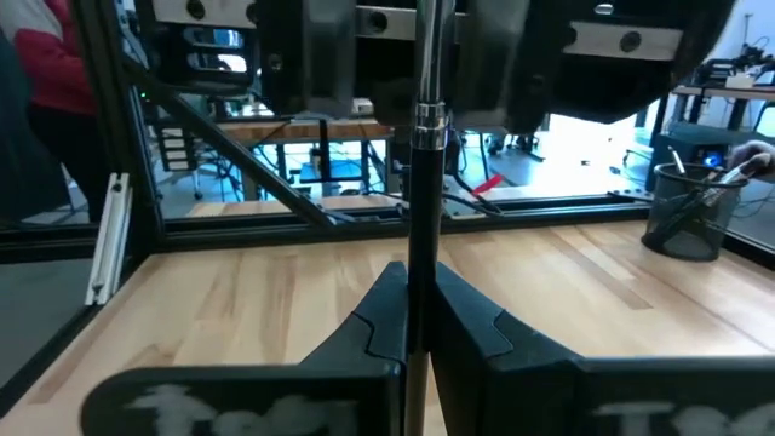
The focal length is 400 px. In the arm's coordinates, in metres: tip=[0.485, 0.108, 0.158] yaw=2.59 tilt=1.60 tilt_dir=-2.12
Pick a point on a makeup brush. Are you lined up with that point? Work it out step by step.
Makeup brush: at (423, 158)
Going straight down, the gripper lands: below the picture
Offset right in the picture ~ 0.000 m
Offset up in the picture ~ -0.007 m (measured parallel to the ground, though from here the point appears above the landing spot)
Picture right, in the arm's axes = (cos(yaw), sin(yaw)) = (cos(2.59), sin(2.59)) = (-0.852, 0.524)
Picture up, in the arm's axes = (-sin(yaw), cos(yaw)) = (-0.524, -0.852)
Move = offset right * picture right + offset up * picture up = 0.000 * (-0.852, 0.524) + (-0.007) * (-0.524, -0.852) = (0.004, 0.006) m
Goal = tip + move = (0.485, 0.108) + (0.004, 0.006) = (0.489, 0.114) m
Distance to move = sqrt(0.004**2 + 0.006**2) = 0.007 m
Lined up (within 0.02 m)? 0.007 < 0.02, so yes
